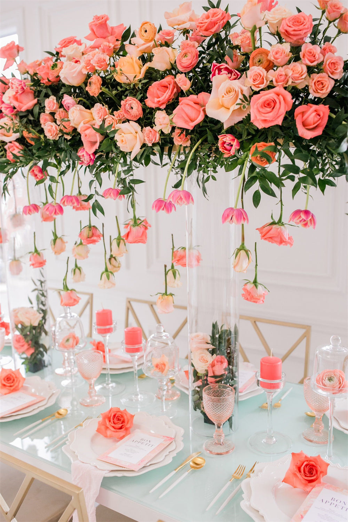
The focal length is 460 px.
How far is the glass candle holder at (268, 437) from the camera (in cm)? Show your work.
Endpoints: (283, 373), (278, 454)
Real size ≈ 23.1 cm
Size in pixels = √((283 − 278)² + (454 − 373)²) = 81 px
Distance from the camera = focal length × real size / size in pixels = 460 × 23.1 / 81 = 131.2 cm
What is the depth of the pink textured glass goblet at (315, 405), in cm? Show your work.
Endpoints: (310, 377), (309, 441)
Real size ≈ 19.0 cm
Size in pixels = √((310 − 309)² + (441 − 377)²) = 64 px
Distance from the camera = focal length × real size / size in pixels = 460 × 19.0 / 64 = 136.6 cm
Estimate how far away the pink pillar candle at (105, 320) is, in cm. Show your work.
Endpoints: (104, 308), (104, 334)
Real size ≈ 9.9 cm
Size in pixels = 334 − 308 = 26 px
Distance from the camera = focal length × real size / size in pixels = 460 × 9.9 / 26 = 175.2 cm
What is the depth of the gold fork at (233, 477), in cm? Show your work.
Endpoints: (243, 465), (208, 510)
Real size ≈ 14.6 cm
Size in pixels = √((243 − 208)² + (510 − 465)²) = 57 px
Distance from the camera = focal length × real size / size in pixels = 460 × 14.6 / 57 = 117.8 cm
